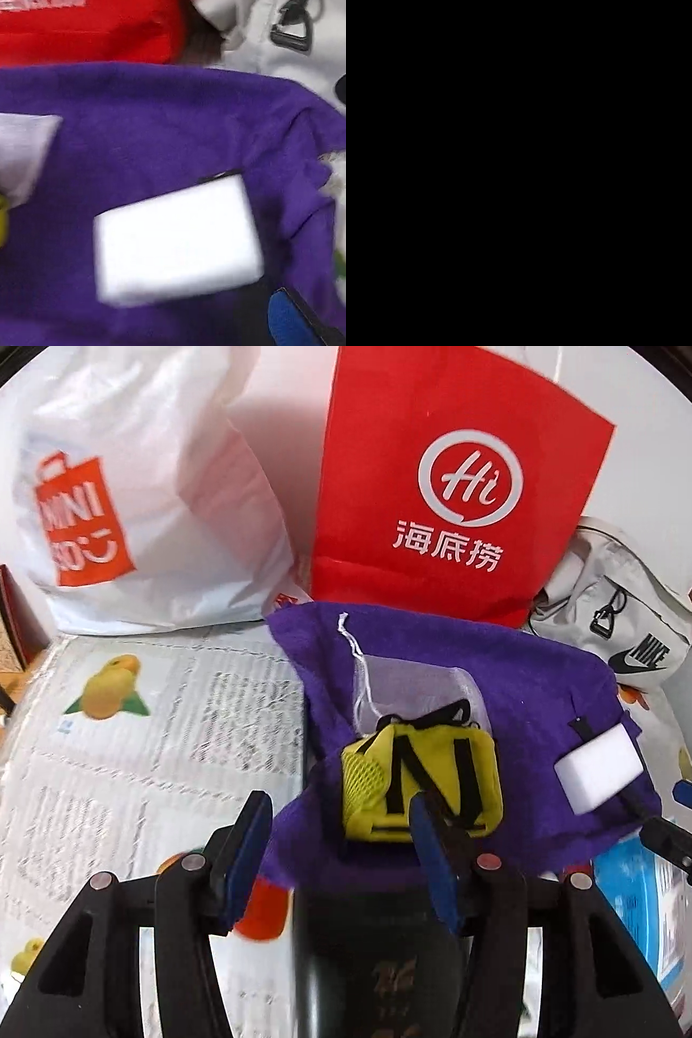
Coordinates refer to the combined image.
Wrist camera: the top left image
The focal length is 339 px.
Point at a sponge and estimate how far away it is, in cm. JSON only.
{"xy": [177, 240], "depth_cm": 16.1}
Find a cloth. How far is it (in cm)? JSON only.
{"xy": [146, 125], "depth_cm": 25.8}
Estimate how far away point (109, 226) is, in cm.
18.3
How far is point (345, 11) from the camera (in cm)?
17.5
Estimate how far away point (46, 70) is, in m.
0.269
